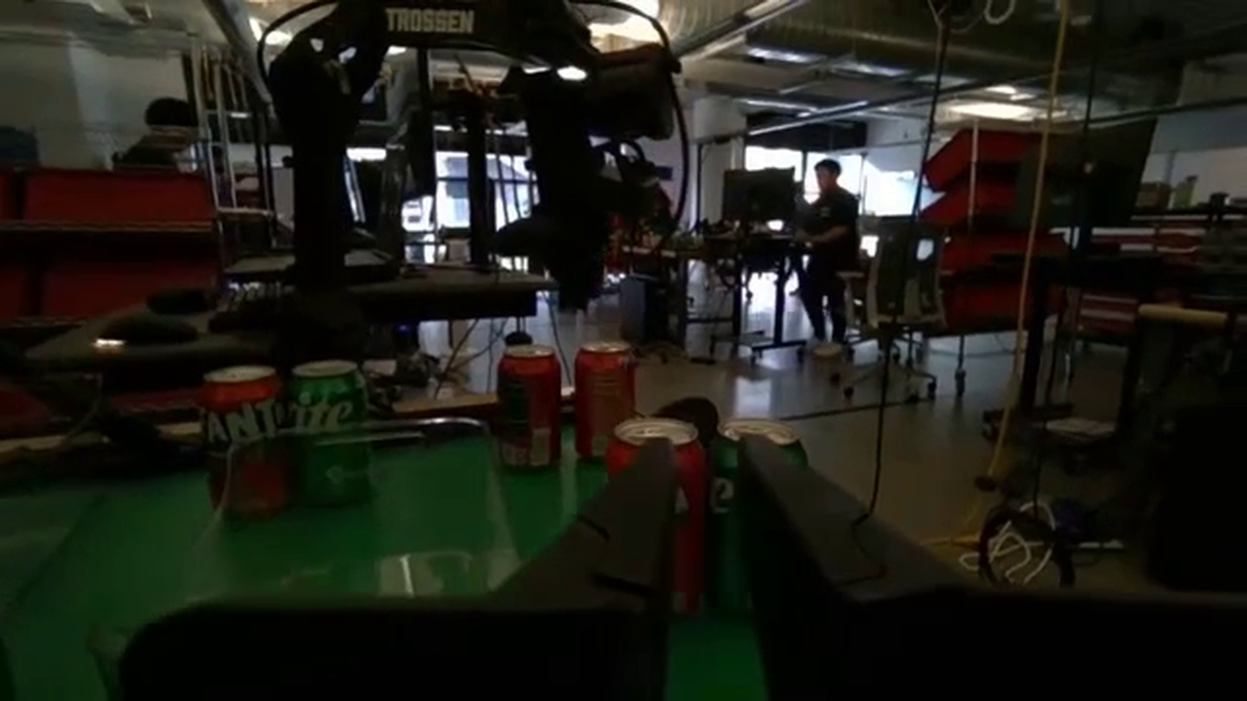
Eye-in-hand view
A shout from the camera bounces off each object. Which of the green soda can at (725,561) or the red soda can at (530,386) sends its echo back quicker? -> The green soda can
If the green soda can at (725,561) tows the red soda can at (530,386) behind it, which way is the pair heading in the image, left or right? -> Right
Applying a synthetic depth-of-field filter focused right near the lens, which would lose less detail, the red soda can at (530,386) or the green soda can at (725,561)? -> The green soda can
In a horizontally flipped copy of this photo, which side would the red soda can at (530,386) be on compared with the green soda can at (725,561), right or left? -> Right
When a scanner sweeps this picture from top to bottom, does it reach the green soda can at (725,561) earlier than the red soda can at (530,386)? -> No
